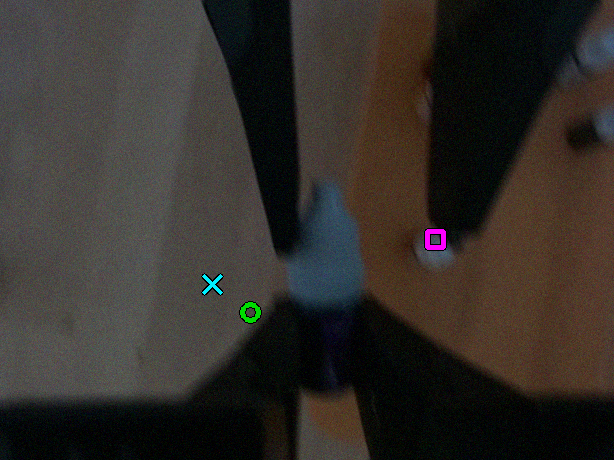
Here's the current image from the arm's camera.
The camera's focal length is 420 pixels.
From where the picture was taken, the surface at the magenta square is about 222 millimeters away.
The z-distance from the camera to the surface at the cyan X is 253 millimeters.
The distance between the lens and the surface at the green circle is 253 millimeters.
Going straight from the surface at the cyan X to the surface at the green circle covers 29 millimeters.
